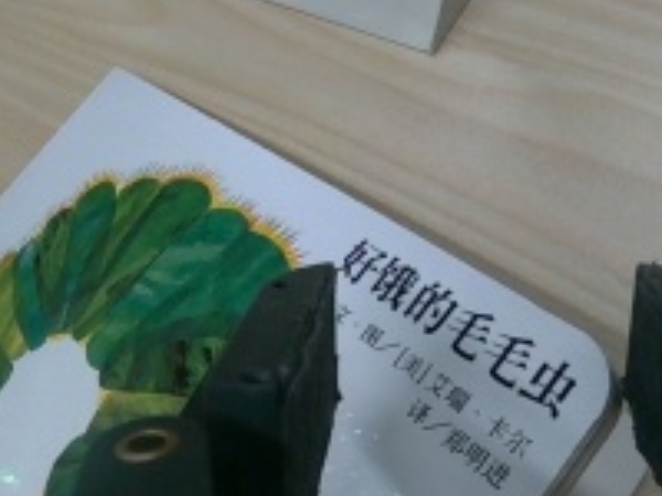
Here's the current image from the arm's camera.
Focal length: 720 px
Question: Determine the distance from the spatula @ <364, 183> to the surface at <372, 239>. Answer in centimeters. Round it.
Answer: Not in this picture.

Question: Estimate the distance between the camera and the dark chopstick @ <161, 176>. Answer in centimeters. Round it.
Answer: Not in view.

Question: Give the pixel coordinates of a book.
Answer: <100, 286>

